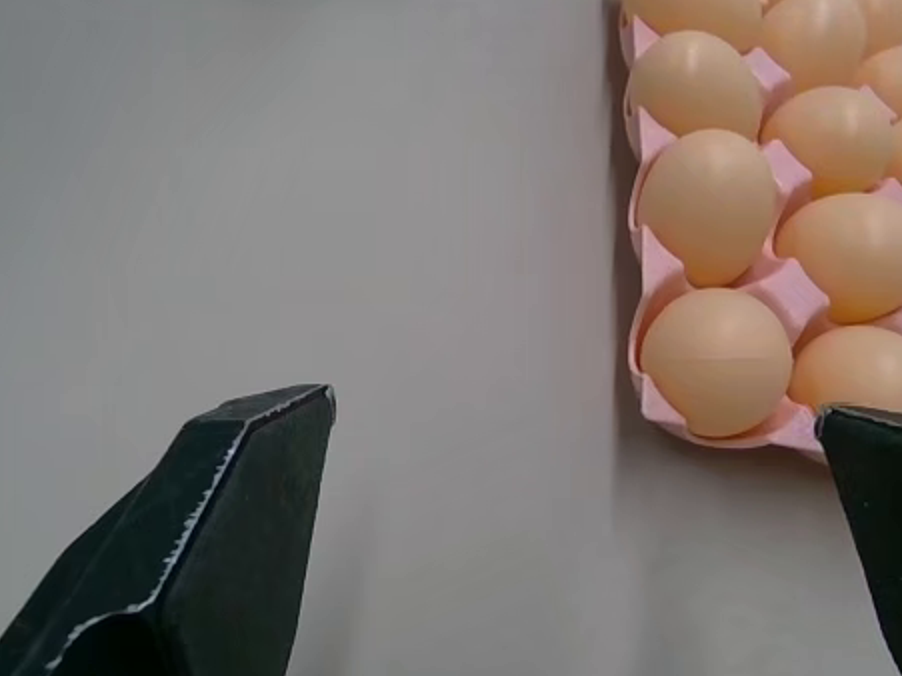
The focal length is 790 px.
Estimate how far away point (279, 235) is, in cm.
21.5
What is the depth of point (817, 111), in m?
0.25
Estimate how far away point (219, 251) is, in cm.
20.6
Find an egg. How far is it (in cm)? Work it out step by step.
Position in the image: (717, 347)
Edges: (674, 300), (767, 417)
Size in the image = sqrt((767 - 674)^2 + (417 - 300)^2) = 149 px
Physical size: about 3.8 cm
Depth = focal length * physical size / size in the image = 790 * 3.8 / 149 = 20.1 cm
